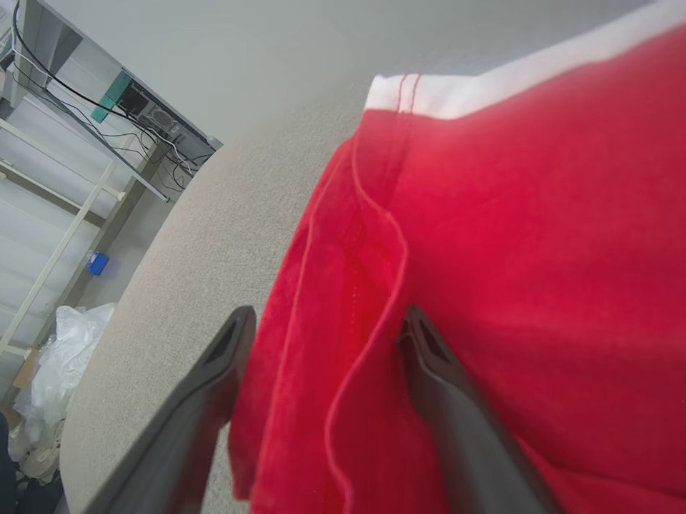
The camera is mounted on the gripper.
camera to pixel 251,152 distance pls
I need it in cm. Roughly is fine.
40 cm.

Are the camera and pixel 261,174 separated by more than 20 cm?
Yes.

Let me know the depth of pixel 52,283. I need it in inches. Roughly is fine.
77 in.

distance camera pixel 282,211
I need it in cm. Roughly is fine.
26 cm.

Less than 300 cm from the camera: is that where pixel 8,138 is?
Yes.

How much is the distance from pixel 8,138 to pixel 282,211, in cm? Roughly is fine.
248 cm.

